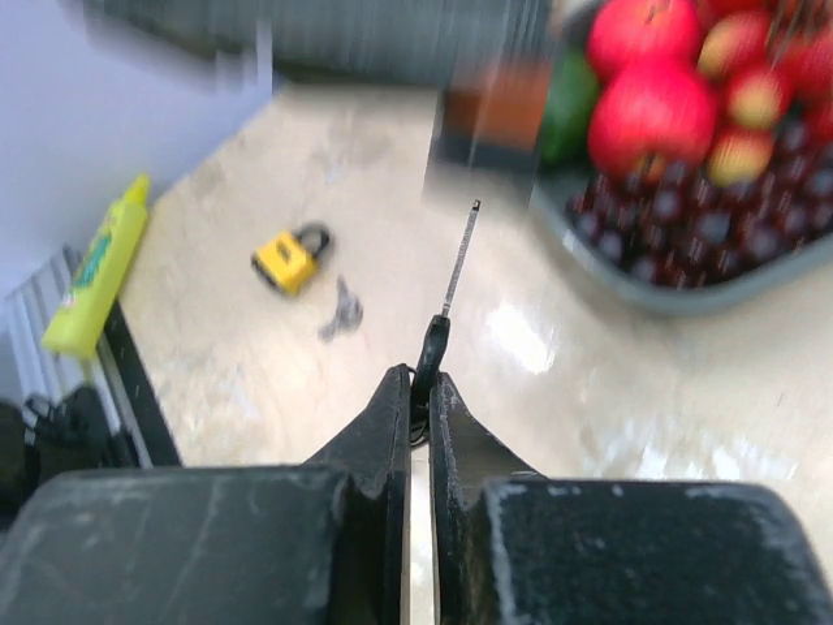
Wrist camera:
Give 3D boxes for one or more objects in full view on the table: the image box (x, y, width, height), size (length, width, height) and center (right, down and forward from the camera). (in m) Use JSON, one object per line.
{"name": "yellow padlock", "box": [251, 224, 81, 73], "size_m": [0.070, 0.048, 0.031], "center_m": [-0.103, -0.049, 0.448]}

